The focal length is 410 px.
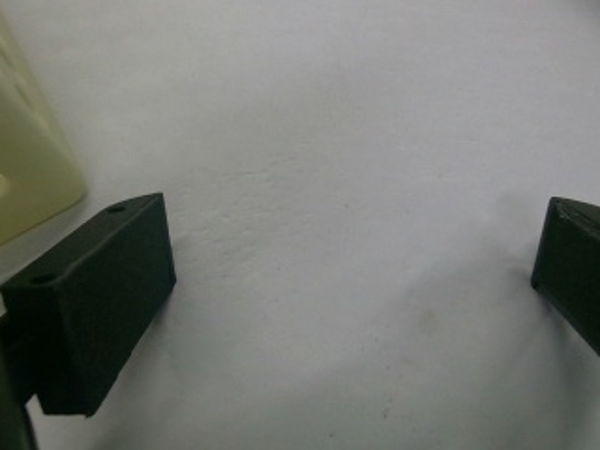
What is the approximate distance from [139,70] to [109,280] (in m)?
0.083

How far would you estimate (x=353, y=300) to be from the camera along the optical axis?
0.096m

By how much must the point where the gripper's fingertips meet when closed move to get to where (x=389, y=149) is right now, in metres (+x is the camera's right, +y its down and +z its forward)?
(0.013, -0.017, 0.007)

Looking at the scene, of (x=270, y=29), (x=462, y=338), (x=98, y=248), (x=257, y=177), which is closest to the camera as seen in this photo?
(x=98, y=248)

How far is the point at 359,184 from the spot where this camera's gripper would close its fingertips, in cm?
0.8

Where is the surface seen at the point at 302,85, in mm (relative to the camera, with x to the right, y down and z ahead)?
(1, -43, 125)

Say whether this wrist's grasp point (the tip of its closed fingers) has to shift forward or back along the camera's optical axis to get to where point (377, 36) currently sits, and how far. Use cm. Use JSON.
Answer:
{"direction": "forward", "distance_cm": 2.6}

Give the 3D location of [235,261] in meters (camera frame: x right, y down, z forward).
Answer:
(-0.016, 0.009, 0.101)

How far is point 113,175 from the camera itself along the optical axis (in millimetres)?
113

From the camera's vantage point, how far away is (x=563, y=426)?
0.270ft

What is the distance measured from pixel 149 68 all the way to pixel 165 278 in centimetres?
7.2

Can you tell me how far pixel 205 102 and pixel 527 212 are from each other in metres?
0.096

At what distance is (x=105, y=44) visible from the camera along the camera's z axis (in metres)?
0.134

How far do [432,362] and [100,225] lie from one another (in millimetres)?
74

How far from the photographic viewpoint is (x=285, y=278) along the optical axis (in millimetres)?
99

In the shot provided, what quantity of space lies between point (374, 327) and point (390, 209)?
3.1 cm

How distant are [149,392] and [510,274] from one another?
0.088 meters

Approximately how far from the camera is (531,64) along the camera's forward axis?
0.127 metres

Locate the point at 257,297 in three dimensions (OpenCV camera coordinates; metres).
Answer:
(-0.010, 0.017, 0.097)

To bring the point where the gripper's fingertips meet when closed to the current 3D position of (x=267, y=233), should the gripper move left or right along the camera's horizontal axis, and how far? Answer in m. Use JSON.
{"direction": "left", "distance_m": 0.020}

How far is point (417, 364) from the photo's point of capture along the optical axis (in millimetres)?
89

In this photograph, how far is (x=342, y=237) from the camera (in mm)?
103

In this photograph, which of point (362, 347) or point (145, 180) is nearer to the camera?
point (362, 347)

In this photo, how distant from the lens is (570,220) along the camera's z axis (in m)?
0.072

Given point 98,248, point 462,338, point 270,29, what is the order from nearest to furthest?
point 98,248, point 462,338, point 270,29

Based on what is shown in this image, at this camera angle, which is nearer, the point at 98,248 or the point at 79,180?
the point at 98,248

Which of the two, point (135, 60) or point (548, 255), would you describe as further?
point (135, 60)
